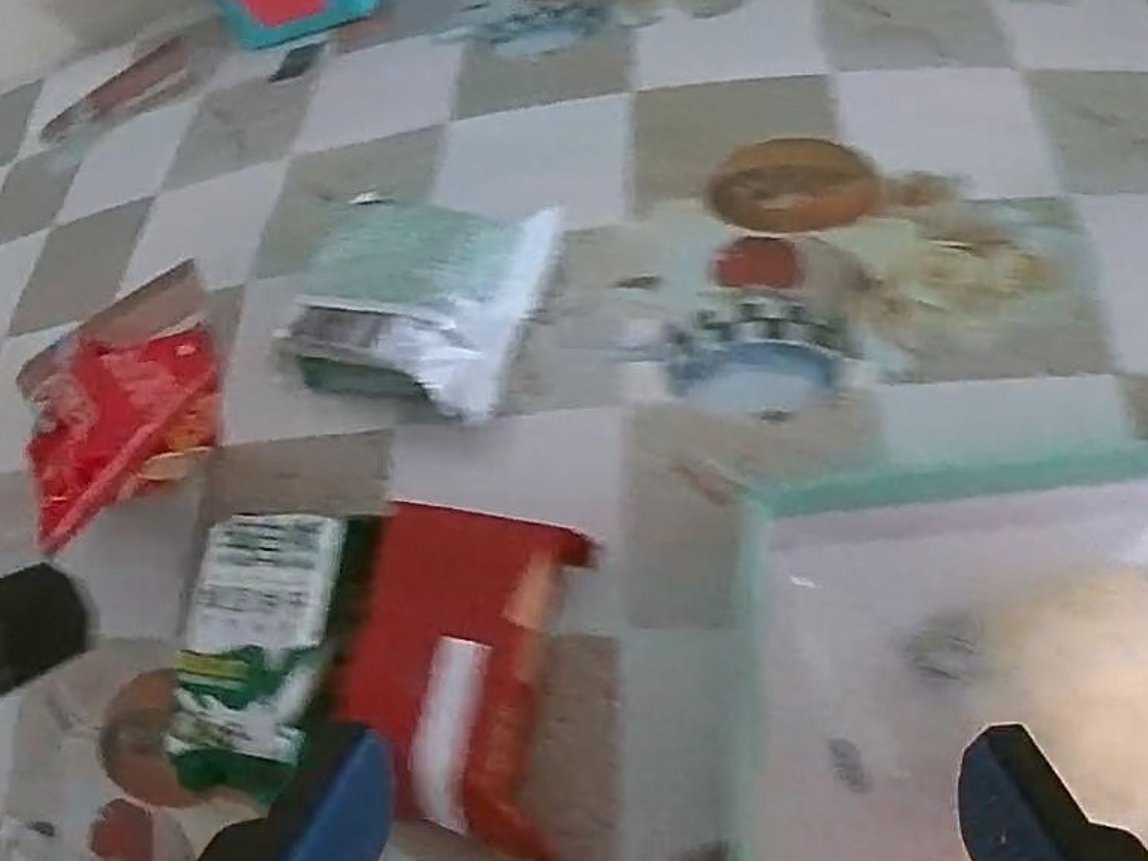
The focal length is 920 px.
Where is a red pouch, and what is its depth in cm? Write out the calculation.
Location: (446, 655)
Opposite edges: (440, 824), (478, 513)
Size in pixels = √((478 − 440)² + (824 − 513)²) = 313 px
True size ≈ 7.0 cm
Depth = focal length × true size / size in pixels = 920 × 7.0 / 313 = 20.6 cm
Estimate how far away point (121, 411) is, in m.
0.220
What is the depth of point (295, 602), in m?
0.207
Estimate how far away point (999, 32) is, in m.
0.285
